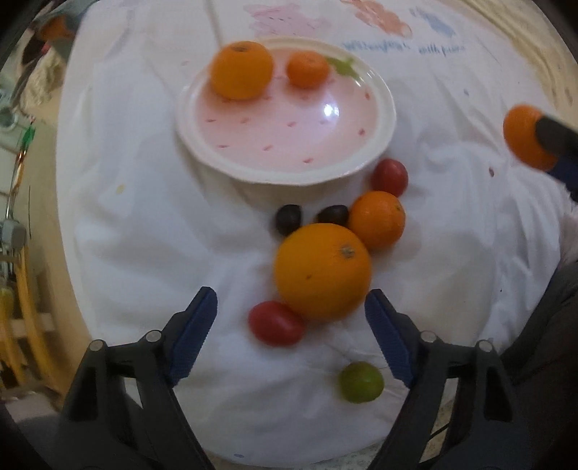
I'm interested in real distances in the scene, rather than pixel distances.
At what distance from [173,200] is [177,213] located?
0.038ft

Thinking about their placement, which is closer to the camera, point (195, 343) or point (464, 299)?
point (195, 343)

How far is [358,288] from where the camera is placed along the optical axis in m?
0.12

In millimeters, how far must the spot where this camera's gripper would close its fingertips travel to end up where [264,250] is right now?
42

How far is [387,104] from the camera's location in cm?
16.8

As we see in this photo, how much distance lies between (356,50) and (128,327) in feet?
1.24

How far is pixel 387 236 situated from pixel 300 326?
82mm

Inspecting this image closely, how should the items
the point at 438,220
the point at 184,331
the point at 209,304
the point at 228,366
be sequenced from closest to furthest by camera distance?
the point at 184,331
the point at 209,304
the point at 228,366
the point at 438,220

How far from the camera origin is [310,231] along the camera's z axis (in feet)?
0.44

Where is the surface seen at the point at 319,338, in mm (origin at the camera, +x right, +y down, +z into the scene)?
(20, 73, 141)

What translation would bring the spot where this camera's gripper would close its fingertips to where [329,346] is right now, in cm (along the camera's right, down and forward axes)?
(2.7, 4.5, 0.9)

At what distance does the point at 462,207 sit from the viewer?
16.1cm

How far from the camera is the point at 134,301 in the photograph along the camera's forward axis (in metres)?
0.14

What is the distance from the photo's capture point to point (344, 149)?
17.3 cm

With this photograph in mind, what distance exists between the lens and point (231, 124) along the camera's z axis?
183mm

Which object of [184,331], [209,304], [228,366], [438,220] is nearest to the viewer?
[184,331]

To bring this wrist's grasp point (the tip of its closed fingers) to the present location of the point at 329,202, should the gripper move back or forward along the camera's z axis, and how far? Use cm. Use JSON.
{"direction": "forward", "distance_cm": 4.0}

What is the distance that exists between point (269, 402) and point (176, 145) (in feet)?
0.72

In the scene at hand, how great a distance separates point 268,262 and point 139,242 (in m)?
0.10

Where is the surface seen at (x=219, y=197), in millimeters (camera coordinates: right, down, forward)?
(-54, -27, 164)

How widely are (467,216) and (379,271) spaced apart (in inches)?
4.25

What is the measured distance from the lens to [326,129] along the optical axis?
0.611 feet

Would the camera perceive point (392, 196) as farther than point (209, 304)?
Yes

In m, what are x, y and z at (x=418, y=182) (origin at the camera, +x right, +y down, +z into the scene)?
(0.115, -0.045, 0.173)

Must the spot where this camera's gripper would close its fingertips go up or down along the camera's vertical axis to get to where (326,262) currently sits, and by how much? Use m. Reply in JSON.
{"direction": "up", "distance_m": 0.018}

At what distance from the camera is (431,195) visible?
0.17 m

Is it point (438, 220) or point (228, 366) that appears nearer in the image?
point (228, 366)
